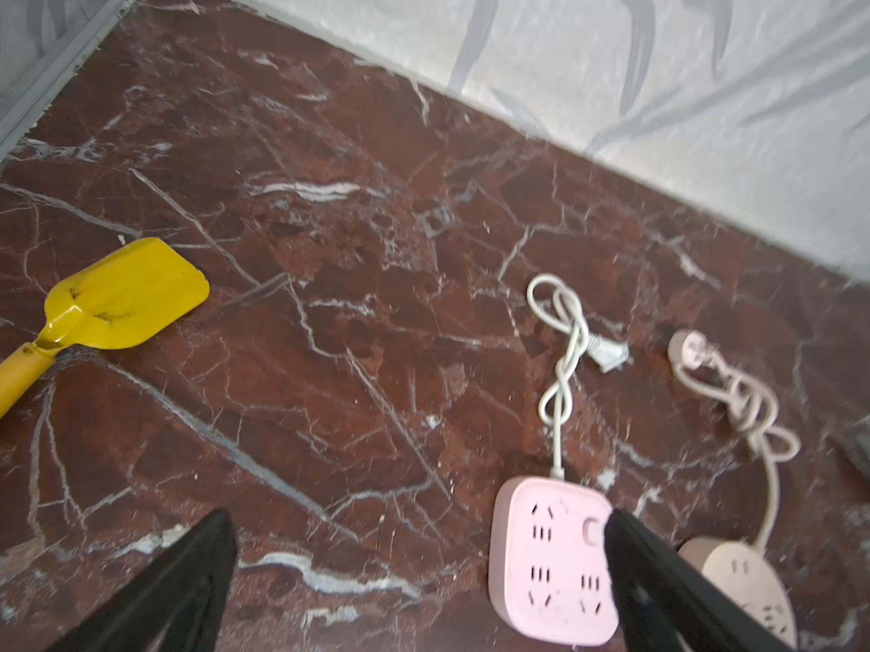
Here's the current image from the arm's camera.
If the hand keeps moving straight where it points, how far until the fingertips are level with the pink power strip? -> 0.100 m ahead.
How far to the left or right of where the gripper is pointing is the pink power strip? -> Close to 0.095 m right.
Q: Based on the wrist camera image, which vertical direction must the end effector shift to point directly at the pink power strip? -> Down, toward the pink power strip.
